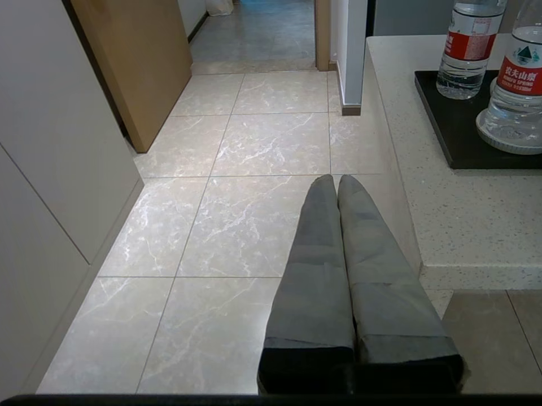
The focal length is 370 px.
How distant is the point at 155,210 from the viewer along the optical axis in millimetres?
1759

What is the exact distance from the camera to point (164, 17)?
2.45 metres

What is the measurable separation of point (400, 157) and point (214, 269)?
1.11m

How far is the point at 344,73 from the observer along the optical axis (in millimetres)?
2159

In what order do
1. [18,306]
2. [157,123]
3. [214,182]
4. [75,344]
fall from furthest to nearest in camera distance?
1. [157,123]
2. [214,182]
3. [75,344]
4. [18,306]

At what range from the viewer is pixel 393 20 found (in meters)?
1.72

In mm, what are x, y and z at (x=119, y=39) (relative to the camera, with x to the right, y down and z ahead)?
(-735, -804, 1879)

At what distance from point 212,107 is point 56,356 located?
175.1 centimetres

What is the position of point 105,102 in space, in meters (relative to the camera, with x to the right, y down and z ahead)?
(-0.669, -0.413, 1.572)

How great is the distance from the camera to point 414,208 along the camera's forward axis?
39.0 centimetres

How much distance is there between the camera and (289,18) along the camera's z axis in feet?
12.94

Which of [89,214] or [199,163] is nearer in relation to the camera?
[89,214]

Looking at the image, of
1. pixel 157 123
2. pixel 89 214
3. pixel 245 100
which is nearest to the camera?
pixel 89 214

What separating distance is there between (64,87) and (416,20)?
1.53m

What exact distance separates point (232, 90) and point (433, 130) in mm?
2384

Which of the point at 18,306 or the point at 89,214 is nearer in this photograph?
the point at 18,306

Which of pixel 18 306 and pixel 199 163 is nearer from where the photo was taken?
pixel 18 306

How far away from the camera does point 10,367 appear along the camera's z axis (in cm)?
106.6

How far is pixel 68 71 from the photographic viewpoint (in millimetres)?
1347

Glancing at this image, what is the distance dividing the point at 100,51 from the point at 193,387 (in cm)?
148.8

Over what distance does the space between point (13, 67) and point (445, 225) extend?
4.075 feet

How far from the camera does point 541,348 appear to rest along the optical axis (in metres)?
1.05

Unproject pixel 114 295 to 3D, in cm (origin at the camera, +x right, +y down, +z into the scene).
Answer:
(-56.6, 34.0, 139.7)
